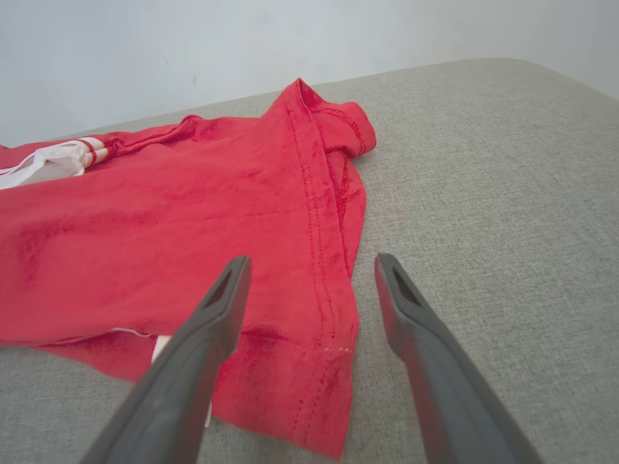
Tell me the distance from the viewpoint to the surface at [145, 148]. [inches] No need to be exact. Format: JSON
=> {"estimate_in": 12}
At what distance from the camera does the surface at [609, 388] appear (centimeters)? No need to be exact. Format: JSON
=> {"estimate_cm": 11}
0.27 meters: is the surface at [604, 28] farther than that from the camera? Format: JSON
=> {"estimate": true}
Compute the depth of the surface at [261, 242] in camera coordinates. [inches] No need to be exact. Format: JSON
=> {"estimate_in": 7}
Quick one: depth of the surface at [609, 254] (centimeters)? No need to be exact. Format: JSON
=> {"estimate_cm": 15}
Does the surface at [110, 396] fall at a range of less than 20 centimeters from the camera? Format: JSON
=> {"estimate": true}
